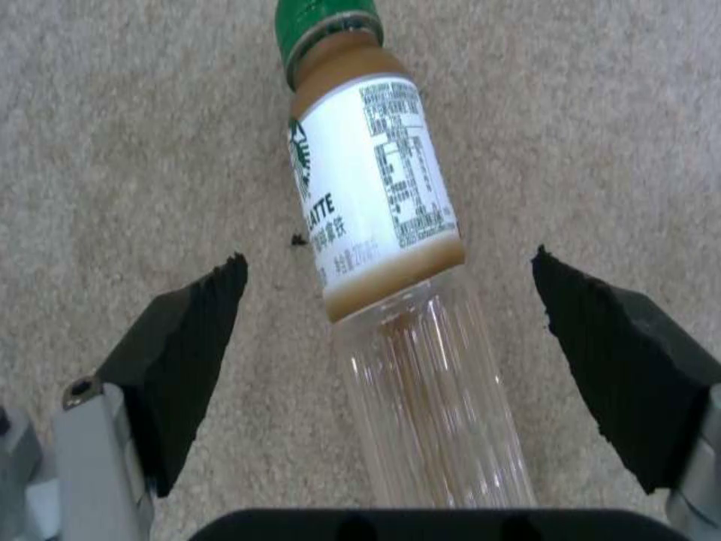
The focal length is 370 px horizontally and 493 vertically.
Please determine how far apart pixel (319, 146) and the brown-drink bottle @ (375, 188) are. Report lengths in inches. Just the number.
0.9

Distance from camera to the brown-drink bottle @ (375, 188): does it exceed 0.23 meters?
Nope.

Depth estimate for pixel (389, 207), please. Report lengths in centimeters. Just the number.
11.6

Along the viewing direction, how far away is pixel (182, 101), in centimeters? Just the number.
17.3

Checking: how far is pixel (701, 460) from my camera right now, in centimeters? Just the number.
6.7

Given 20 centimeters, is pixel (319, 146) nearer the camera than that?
Yep.

